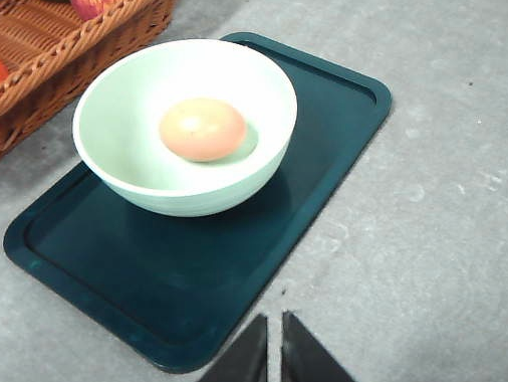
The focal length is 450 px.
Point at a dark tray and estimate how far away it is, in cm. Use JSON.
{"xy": [170, 282], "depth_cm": 27.5}
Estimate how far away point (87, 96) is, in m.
0.272
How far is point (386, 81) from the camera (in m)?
0.376
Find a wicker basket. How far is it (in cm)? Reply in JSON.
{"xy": [54, 53], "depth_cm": 30.6}
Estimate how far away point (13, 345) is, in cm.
26.0
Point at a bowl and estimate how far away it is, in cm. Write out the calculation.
Position in the image: (120, 110)
Edge pixels: (85, 91), (282, 157)
Span in the image = sqrt((282 - 85)^2 + (157 - 91)^2) = 208 px
Physical span ≈ 12.5 cm
Distance = focal length * physical span / span in the image = 450 * 12.5 / 208 = 27.0 cm
